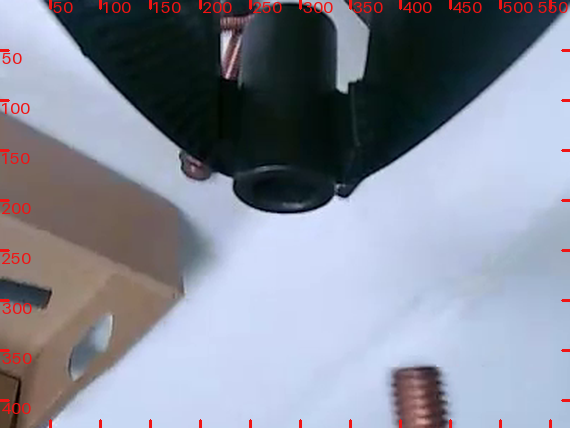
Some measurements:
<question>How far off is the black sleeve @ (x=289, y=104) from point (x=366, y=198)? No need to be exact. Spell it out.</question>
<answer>Twenty-three centimetres</answer>
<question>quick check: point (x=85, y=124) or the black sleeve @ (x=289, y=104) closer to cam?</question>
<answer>The black sleeve @ (x=289, y=104)</answer>
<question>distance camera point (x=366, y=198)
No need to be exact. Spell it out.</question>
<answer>Thirty-six centimetres</answer>
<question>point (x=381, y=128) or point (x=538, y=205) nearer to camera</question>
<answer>Point (x=381, y=128)</answer>
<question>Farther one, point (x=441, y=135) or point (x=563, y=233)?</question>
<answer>Point (x=563, y=233)</answer>
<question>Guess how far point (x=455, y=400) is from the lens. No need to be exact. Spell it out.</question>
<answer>Fifty-two centimetres</answer>
